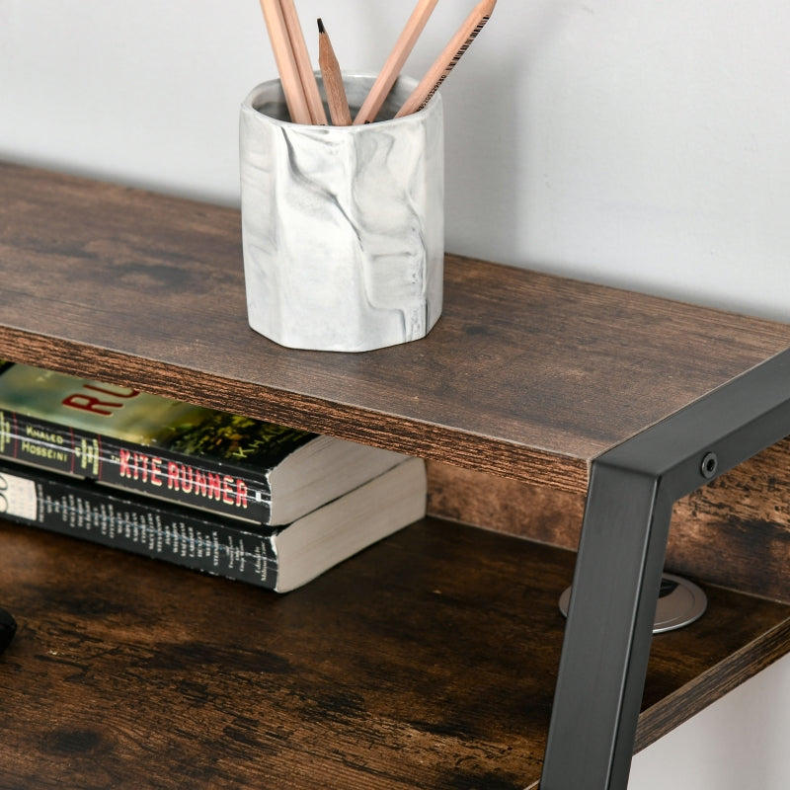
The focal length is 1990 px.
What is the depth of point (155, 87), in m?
0.948
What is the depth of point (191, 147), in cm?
95.2
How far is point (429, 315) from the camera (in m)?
0.780
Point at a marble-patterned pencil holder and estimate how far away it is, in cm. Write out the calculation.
Location: (343, 221)
Opposite edges: (345, 75), (349, 350)
Apparent span = sqrt((349 - 345)**2 + (350 - 75)**2) = 275 px
Real span ~ 10.4 cm
Depth = focal length * real span / apparent span = 1990 * 10.4 / 275 = 75.3 cm
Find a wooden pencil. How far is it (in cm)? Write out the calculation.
Location: (332, 80)
Opposite edges: (319, 19), (343, 125)
Apparent span = sqrt((343 - 319)**2 + (125 - 19)**2) = 109 px
Real span ~ 4.1 cm
Depth = focal length * real span / apparent span = 1990 * 4.1 / 109 = 74.9 cm
